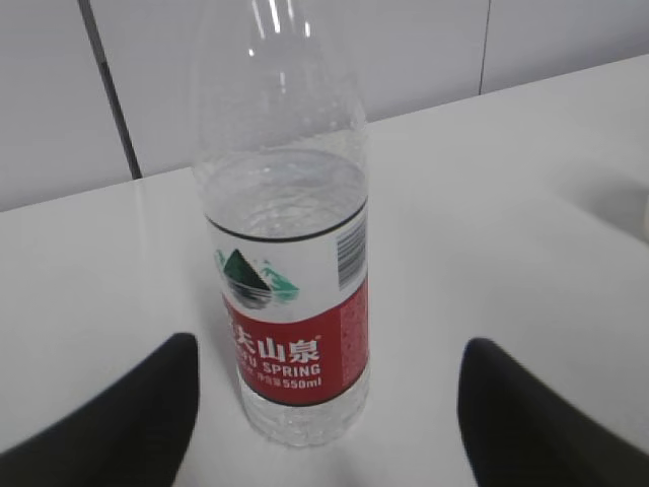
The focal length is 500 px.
- Camera-to-spot at pixel (x=152, y=215) range (cm)?
- 39.3 centimetres
- Let me know the depth of the spot at pixel (x=572, y=145). Measure in cm.
- 44.8 centimetres
- How far back from the lens is the spot at pixel (x=561, y=412) (cm)?
- 8.1 centimetres
- Is the spot at pixel (x=123, y=99) nearer to the camera than the spot at pixel (x=173, y=408), or the other way round?
- the spot at pixel (x=173, y=408)
- Tell me if the spot at pixel (x=113, y=113) is nearer to the camera than 20 centimetres. Reply YES or NO.
- NO
- Tell me how far into the scene the spot at pixel (x=365, y=426) sits, measured from the camera. Measure in cm.
- 23.1 centimetres
